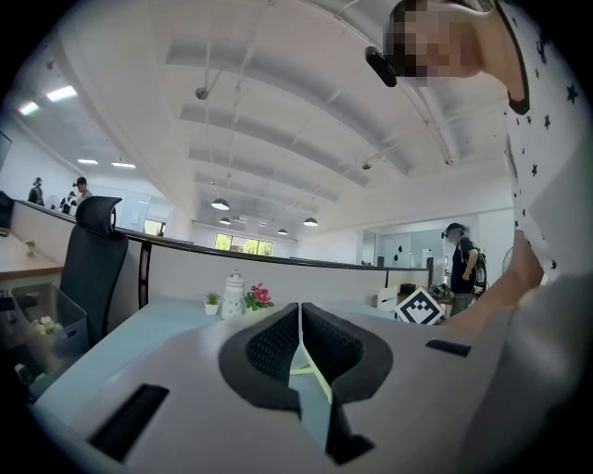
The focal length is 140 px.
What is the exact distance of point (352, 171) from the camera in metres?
3.715

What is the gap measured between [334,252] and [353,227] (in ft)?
3.985

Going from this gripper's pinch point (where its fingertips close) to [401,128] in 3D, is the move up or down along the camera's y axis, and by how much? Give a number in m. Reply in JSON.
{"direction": "up", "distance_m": 2.091}

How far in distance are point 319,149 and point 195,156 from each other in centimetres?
337.0

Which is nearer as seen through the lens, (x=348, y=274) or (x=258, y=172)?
(x=348, y=274)

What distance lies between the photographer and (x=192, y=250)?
561 mm

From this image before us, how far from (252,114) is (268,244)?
178.94 inches

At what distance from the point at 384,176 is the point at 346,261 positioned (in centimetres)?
299.4

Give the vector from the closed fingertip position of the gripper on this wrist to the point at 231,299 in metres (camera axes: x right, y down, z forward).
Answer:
(-0.250, 0.186, 0.343)

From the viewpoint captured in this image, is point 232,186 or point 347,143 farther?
point 232,186

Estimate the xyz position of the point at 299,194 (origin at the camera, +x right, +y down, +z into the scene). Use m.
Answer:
(0.069, -1.460, 5.101)

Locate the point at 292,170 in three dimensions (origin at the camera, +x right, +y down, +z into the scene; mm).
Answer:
(-169, -1927, 4043)

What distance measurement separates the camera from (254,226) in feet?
18.498

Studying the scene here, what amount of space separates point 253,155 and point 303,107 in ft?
6.412

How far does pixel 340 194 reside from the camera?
5.165 m

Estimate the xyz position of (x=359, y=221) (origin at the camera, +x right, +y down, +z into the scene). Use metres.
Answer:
(2.039, -0.402, 4.366)

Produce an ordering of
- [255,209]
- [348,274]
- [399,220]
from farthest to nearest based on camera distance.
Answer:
[255,209] → [399,220] → [348,274]

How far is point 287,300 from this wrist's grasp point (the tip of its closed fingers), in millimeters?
698

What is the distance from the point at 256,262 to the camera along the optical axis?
68.3cm

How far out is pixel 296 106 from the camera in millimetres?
2003

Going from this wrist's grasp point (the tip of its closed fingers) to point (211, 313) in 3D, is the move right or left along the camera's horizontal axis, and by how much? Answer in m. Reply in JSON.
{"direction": "left", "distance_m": 0.340}

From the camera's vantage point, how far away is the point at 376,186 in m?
3.913

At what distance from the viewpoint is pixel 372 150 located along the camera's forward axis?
2597 mm

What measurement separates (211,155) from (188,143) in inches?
29.78

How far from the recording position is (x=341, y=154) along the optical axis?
3.166 m

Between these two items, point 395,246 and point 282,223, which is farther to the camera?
point 282,223

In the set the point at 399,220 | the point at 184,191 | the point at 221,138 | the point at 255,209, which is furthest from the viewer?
the point at 255,209
